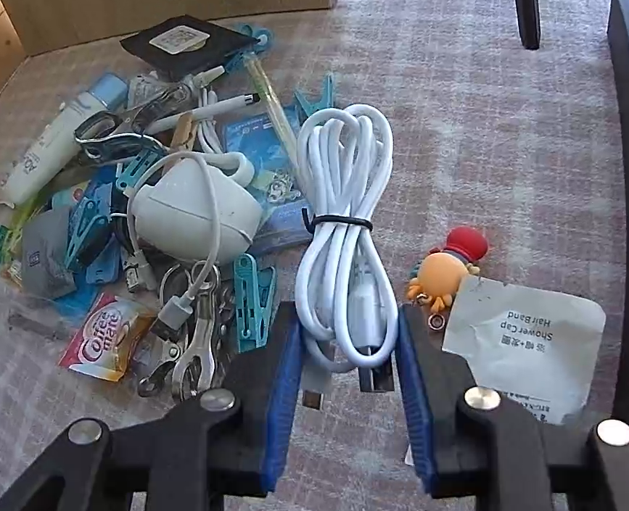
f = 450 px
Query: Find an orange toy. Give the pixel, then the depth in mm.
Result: x=446, y=269, 212 millimetres
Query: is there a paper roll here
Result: nope
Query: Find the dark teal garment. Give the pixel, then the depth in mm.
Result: No dark teal garment in view, so I can't say.
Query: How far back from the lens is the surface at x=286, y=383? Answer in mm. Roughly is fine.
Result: 93 millimetres
